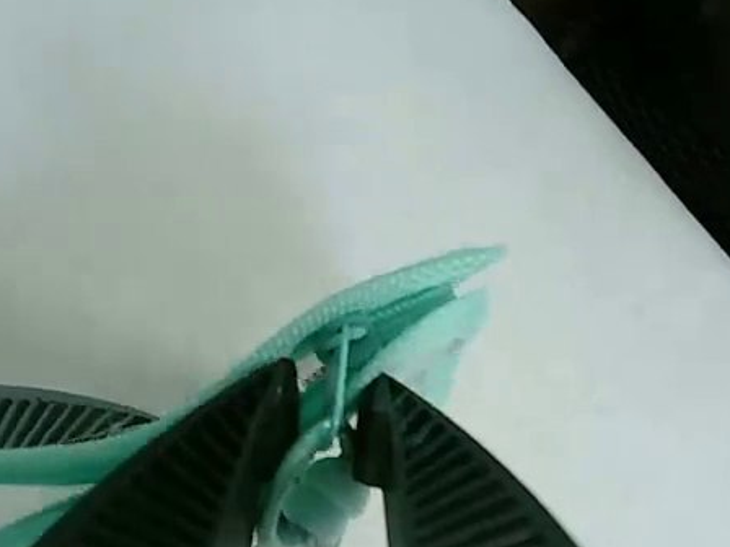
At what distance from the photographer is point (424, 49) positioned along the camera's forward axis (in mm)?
468

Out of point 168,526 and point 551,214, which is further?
point 551,214

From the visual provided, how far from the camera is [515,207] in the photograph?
448 millimetres

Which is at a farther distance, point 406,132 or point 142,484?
point 406,132

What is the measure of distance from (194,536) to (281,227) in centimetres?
31.2

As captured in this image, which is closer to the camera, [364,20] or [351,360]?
[351,360]

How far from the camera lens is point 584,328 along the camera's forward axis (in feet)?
1.424

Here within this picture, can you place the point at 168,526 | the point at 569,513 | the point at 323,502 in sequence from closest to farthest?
the point at 168,526 → the point at 323,502 → the point at 569,513

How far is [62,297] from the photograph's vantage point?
35.1 cm

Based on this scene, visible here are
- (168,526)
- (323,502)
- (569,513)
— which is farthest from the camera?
(569,513)

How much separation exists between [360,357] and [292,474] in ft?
0.105

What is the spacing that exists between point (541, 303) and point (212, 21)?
0.252m

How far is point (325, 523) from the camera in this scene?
14.2cm

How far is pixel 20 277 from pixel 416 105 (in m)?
0.246

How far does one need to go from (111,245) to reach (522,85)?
10.89 inches

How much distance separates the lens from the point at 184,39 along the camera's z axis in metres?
0.420

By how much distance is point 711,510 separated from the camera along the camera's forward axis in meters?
0.419

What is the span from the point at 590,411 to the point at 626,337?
0.171 feet

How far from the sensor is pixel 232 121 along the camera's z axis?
1.349 feet

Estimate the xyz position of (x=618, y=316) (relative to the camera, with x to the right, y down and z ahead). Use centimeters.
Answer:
(14.7, 2.5, 44.3)

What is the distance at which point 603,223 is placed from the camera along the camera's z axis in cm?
46.3

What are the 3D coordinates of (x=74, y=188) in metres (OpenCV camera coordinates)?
(-0.149, -0.044, 0.372)

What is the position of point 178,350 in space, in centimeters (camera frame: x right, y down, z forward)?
(-9.1, 3.8, 35.8)
